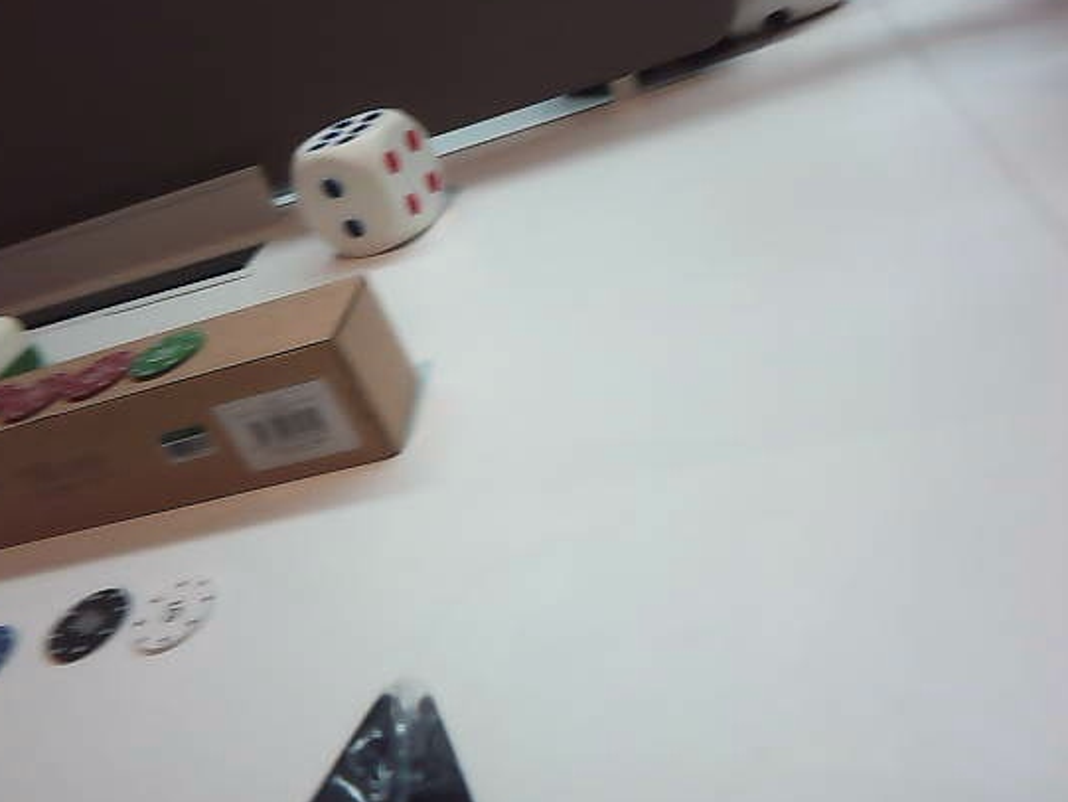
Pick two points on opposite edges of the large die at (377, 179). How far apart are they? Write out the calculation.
Actual span ≈ 10.7 cm
Opposite edges: (300, 208), (435, 158)
Span in the image = √((435 - 300)² + (208 - 158)²) = 144 px
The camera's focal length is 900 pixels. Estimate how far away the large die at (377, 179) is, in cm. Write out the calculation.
Distance = focal length × actual span / span in the image = 900 × 10.7 / 144 = 66.9 cm
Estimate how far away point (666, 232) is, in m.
0.51
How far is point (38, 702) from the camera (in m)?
0.37
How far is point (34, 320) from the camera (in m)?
0.84
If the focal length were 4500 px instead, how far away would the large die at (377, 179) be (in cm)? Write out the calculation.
Distance = focal length × actual span / span in the image = 4500 × 10.7 / 144 = 334.4 cm
